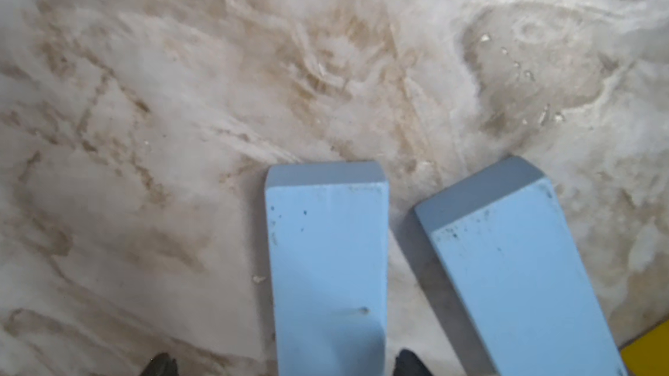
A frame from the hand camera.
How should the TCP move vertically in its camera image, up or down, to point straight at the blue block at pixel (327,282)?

up

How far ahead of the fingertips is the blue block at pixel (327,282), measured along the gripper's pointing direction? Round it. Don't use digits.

one centimetre

